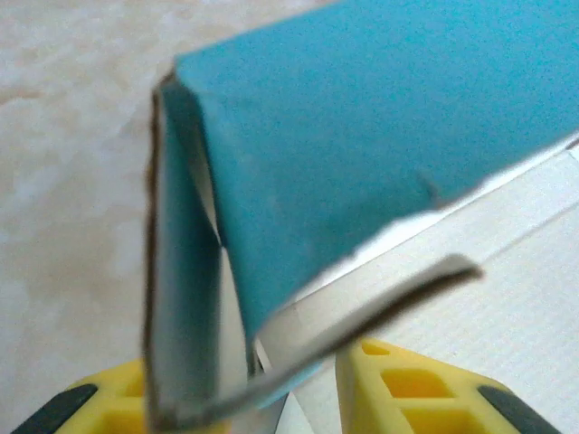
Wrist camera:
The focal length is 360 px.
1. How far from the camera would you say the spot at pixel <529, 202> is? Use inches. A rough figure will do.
7
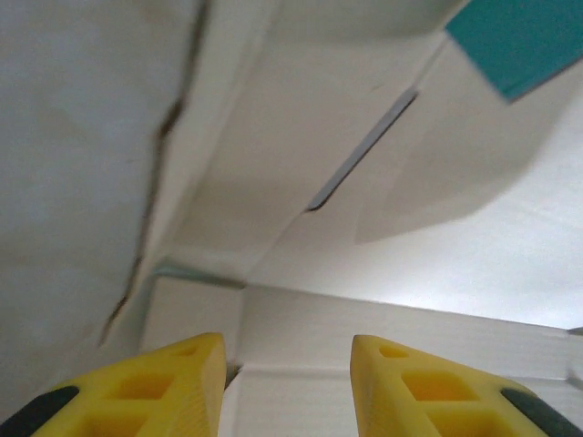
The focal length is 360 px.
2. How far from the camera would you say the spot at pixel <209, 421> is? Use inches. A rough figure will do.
3
